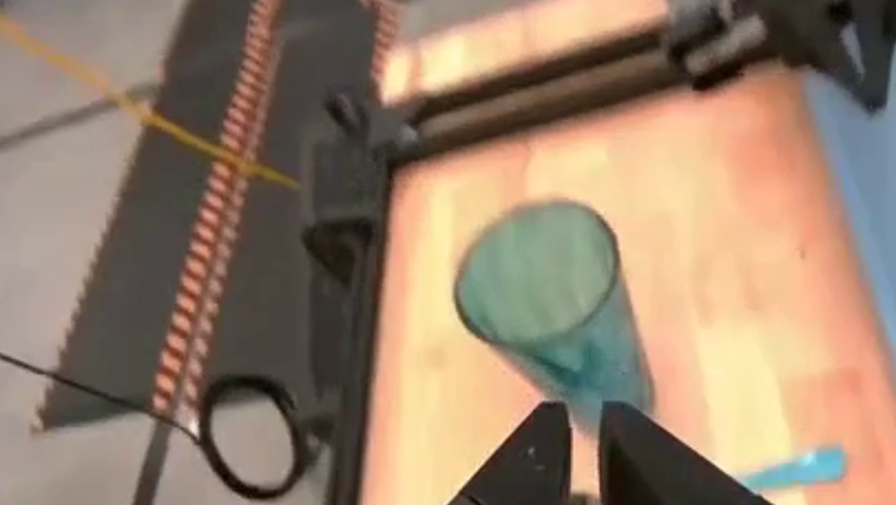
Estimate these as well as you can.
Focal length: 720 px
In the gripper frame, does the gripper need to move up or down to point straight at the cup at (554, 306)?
down

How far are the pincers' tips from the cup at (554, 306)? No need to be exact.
about 12 inches

